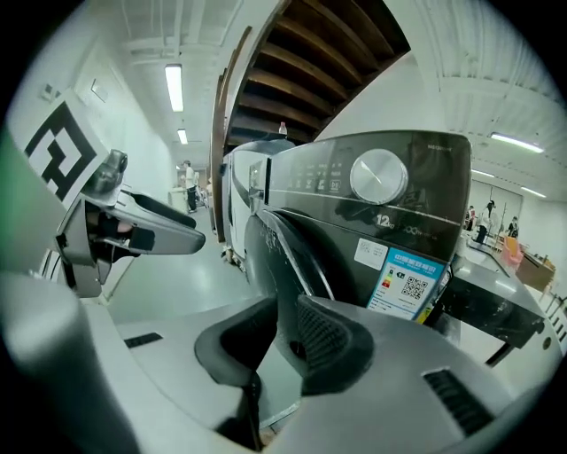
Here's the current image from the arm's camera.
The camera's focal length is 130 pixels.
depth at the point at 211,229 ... 2520 mm
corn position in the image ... no corn visible
